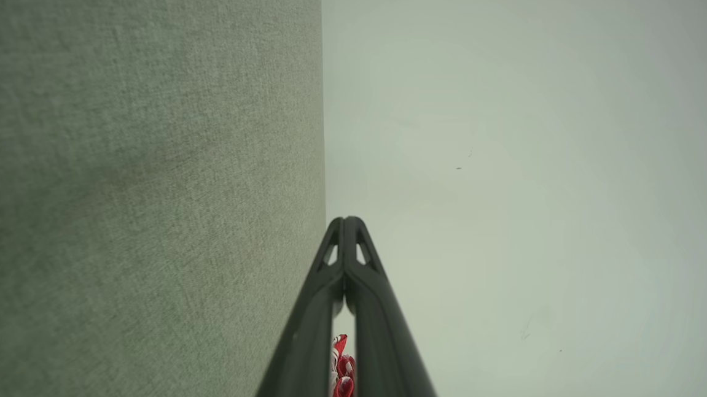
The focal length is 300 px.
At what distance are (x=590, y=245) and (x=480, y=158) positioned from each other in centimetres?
20.8

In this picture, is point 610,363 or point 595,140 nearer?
point 595,140

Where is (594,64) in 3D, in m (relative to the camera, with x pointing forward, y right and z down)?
(0.380, 0.308, -0.172)

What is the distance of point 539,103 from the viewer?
401mm

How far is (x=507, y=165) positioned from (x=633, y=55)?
20.5 centimetres

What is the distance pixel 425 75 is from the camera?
44.0cm

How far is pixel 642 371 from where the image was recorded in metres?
0.525

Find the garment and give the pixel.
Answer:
(341, 376)

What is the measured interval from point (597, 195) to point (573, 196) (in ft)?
0.122

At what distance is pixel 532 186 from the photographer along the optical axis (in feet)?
1.391

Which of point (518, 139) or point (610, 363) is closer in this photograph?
point (518, 139)

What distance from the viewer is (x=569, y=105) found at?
15.52 inches

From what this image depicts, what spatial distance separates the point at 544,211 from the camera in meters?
0.427

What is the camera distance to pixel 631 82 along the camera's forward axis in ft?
1.259

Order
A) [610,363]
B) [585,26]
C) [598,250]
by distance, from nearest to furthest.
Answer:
[585,26], [598,250], [610,363]

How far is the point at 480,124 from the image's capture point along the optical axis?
429mm

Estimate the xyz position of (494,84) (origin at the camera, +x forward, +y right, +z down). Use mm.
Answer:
(411, 192, -156)

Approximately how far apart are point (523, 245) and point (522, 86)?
0.227m
